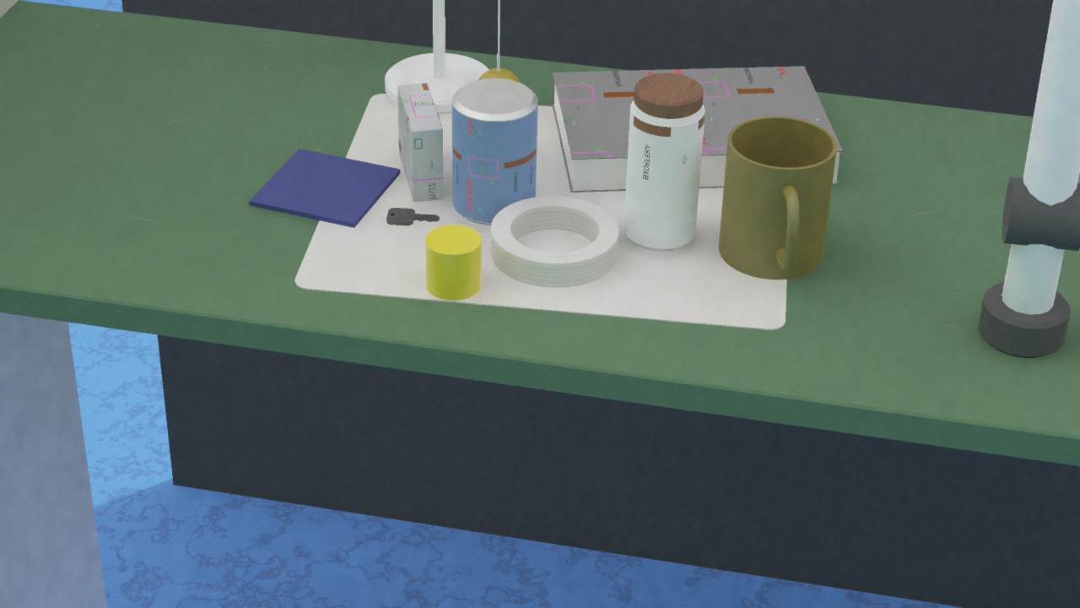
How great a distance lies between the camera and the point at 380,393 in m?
2.65

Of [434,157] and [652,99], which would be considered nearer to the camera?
[652,99]

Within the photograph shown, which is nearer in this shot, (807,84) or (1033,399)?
(1033,399)

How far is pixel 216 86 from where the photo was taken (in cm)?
191.7

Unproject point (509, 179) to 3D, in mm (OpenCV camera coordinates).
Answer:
(-27, -107, 1683)

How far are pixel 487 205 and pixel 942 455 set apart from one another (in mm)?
1032

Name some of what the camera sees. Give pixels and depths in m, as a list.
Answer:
- cylinder [453,262]: 1.590 m

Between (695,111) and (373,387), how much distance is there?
1125 mm

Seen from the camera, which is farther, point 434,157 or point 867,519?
point 867,519

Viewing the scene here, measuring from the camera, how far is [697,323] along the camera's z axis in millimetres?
1592

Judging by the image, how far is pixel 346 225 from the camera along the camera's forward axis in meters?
1.70

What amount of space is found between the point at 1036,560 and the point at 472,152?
1.24m

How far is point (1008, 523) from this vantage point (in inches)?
100.38

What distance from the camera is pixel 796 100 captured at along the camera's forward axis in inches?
72.55

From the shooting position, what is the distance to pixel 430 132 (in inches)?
67.08

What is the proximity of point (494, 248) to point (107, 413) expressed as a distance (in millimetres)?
1463

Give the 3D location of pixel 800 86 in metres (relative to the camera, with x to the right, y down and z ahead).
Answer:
(0.249, -0.208, 1.866)

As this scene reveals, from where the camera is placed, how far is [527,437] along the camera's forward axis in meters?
2.64
